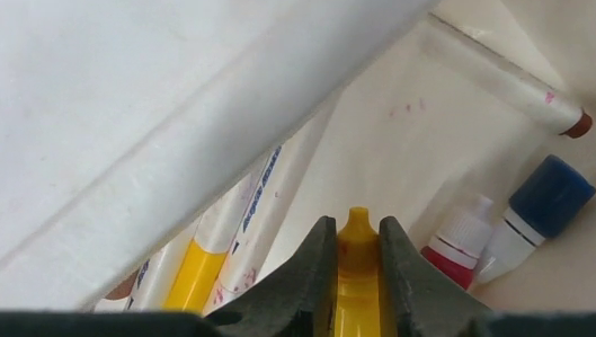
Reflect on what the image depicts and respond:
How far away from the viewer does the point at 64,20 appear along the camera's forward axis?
0.10 m

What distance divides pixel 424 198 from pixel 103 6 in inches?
4.77

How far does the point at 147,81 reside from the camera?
96mm

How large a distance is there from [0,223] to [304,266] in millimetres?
59

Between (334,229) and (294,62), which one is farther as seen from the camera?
(334,229)

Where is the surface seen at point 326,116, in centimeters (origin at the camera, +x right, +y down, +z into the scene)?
(1.0, -1.8, 17.1)

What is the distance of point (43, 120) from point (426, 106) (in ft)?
0.39

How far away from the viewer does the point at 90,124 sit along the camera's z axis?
97 millimetres

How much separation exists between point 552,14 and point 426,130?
0.183 feet

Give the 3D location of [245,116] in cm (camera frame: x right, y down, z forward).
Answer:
(-0.9, -0.9, 8.7)

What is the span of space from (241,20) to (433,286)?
61mm

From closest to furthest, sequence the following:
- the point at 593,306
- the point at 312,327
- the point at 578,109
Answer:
the point at 312,327
the point at 593,306
the point at 578,109

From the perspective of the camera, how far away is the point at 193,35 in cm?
9.5

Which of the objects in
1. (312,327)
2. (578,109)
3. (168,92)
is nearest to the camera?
(312,327)

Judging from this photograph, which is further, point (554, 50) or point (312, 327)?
point (554, 50)

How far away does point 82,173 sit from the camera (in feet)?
0.32

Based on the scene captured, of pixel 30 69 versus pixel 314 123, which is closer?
pixel 30 69

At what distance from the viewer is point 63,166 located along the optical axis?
9.8 centimetres

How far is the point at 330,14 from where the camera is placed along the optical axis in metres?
0.09

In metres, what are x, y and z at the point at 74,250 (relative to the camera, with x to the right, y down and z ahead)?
(-0.039, 0.015, 0.092)

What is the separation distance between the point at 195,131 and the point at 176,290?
0.10 meters

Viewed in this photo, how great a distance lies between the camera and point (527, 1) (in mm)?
148

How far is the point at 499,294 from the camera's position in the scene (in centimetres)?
15.9
